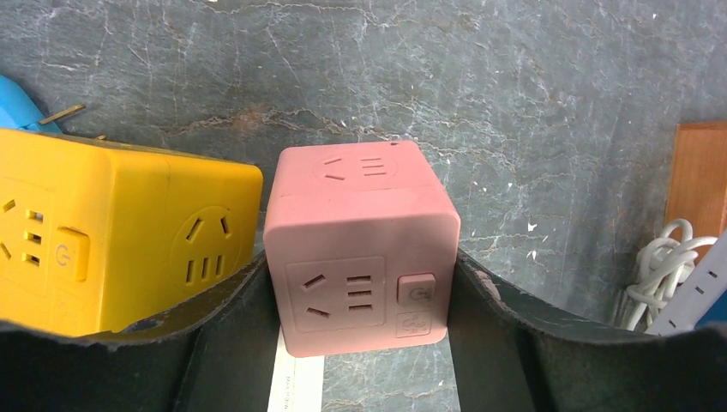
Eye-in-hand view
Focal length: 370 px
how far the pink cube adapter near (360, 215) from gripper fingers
4.4 centimetres
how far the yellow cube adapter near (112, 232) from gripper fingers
8.5 centimetres
